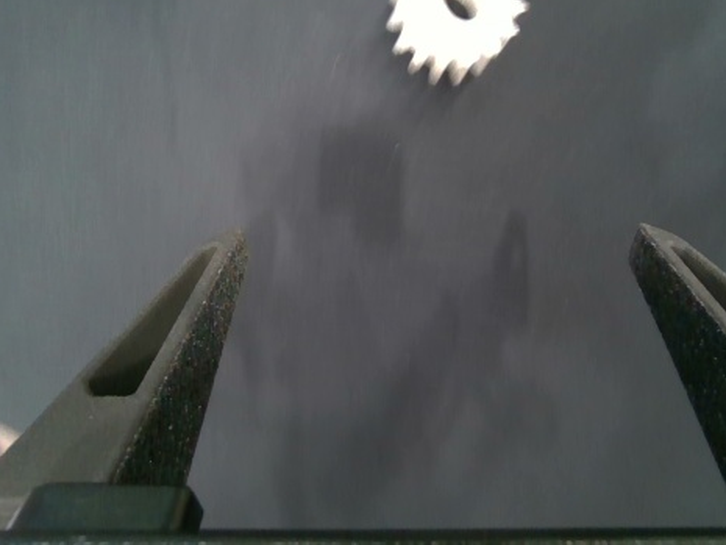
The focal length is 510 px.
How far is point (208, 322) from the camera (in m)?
0.100
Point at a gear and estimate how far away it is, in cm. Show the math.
Position in the image: (456, 39)
Edges: (400, 33), (516, 33)
Span in the image = 516 - 400 = 116 px
Real span ≈ 4.1 cm
Depth = focal length × real span / span in the image = 510 × 4.1 / 116 = 18.0 cm
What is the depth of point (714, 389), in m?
0.092
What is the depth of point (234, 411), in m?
0.216
